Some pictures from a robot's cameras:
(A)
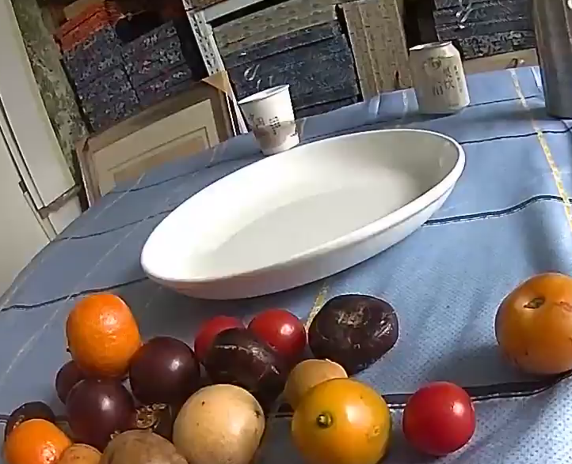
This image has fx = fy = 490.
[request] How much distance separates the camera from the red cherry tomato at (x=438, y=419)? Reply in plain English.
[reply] The camera is 15.5 centimetres from the red cherry tomato at (x=438, y=419).
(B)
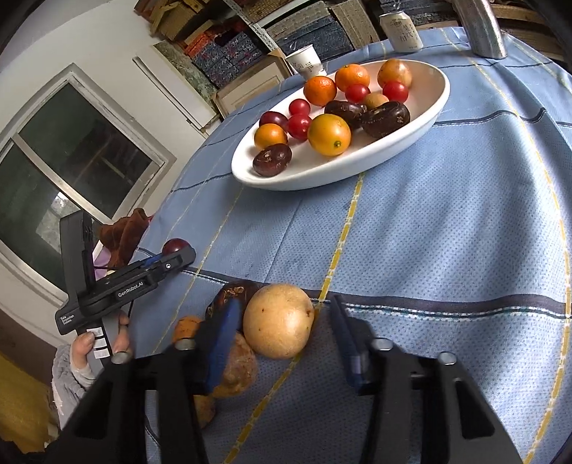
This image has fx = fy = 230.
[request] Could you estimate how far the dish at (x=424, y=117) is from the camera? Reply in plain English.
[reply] The depth is 11.4 centimetres.
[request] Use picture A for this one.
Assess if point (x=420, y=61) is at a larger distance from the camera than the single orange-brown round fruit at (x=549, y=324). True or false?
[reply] True.
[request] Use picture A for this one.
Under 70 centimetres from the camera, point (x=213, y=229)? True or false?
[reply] True.
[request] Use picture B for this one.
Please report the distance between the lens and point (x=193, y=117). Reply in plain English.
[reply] Somewhere near 138.1 centimetres.
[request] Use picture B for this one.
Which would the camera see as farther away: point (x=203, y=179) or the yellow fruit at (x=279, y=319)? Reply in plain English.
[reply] Point (x=203, y=179) is more distant.
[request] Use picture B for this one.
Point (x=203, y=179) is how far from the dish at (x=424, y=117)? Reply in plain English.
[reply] They're about 40.0 centimetres apart.
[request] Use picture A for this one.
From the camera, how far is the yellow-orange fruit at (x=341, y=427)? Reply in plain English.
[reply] Roughly 15.4 centimetres from the viewpoint.
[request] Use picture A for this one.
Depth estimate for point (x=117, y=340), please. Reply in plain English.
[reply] The camera is 24.5 centimetres from point (x=117, y=340).
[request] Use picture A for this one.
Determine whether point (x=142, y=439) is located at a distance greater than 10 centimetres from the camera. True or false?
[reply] True.
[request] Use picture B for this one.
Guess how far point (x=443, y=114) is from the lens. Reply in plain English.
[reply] The depth is 15.6 centimetres.
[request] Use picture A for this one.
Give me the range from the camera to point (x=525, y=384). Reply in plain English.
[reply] Depth: 17.2 centimetres.
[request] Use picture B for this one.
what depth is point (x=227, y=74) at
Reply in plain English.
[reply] It's roughly 133.9 centimetres from the lens.
